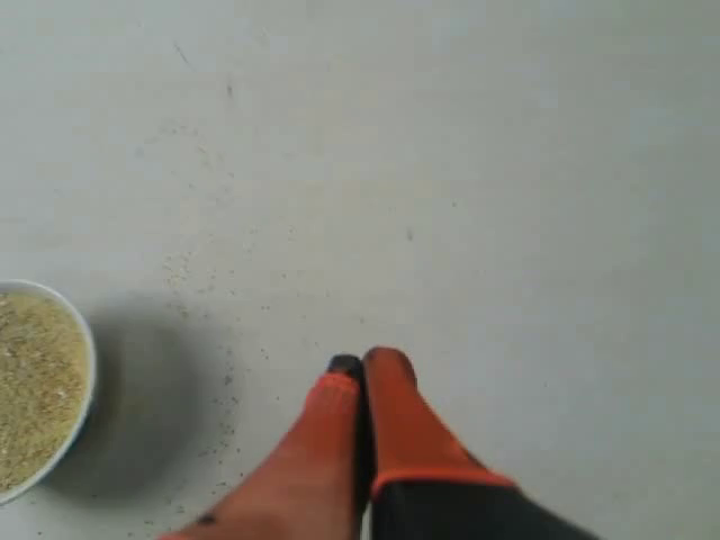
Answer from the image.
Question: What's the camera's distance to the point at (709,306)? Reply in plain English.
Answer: The point at (709,306) sits 0.352 metres from the camera.

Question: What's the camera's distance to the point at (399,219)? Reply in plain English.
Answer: The point at (399,219) sits 0.392 metres from the camera.

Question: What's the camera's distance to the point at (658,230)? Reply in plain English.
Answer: The point at (658,230) sits 0.373 metres from the camera.

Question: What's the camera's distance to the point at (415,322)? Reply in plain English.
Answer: The point at (415,322) sits 0.364 metres from the camera.

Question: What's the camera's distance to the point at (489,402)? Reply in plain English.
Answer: The point at (489,402) sits 0.341 metres from the camera.

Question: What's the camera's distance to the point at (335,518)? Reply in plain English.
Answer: The point at (335,518) sits 0.063 metres from the camera.

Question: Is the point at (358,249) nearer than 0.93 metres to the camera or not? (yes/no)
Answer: Yes.

